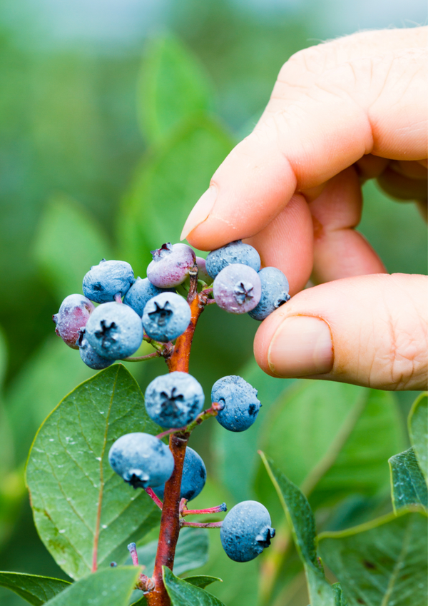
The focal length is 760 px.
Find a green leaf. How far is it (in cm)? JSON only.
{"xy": [86, 475], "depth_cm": 18.6}
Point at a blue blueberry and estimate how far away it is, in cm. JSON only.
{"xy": [141, 460], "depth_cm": 15.6}
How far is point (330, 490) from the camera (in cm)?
26.1
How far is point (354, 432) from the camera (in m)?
0.263
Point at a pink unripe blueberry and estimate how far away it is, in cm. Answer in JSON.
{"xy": [72, 318], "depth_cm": 18.3}
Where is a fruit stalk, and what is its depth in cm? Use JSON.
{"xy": [180, 455], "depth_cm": 16.6}
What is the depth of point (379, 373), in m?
0.222
